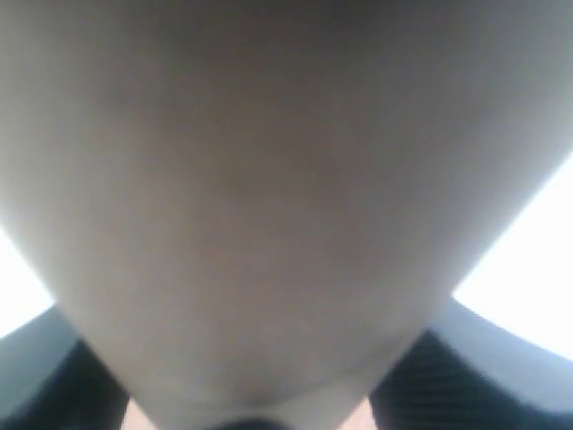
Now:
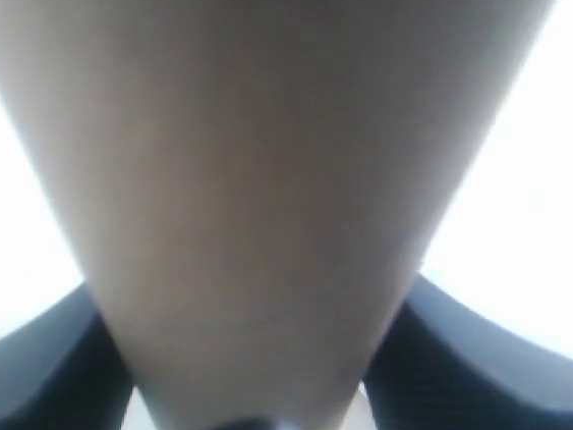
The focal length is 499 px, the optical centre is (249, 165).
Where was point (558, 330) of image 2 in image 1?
[565, 179]
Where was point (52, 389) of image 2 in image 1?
on the gripper
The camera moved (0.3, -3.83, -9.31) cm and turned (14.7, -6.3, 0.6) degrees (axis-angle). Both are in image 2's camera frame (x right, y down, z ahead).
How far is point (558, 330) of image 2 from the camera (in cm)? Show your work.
Match in image 1: (565, 179)
Lens distortion: small
With the camera's turn undone = (565, 179) rotated by (-14.7, 6.3, -0.6) degrees = (665, 314)
Disparity in x = 665 - 558 = 107 px
Pixels from centre = 665 - 249 = 416 px
Depth = (focal length * move right - pixels from centre * move ahead) / disparity = (499 * 0.3 - 416 * (-9.31)) / 107 = (149.7 - (-3872.96)) / 107 = 4022.66 / 107 = 37.6 cm
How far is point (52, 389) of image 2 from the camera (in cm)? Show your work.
Match in image 1: it moves with the camera, so can't triangulate
Depth by eye ~ 6.9 cm
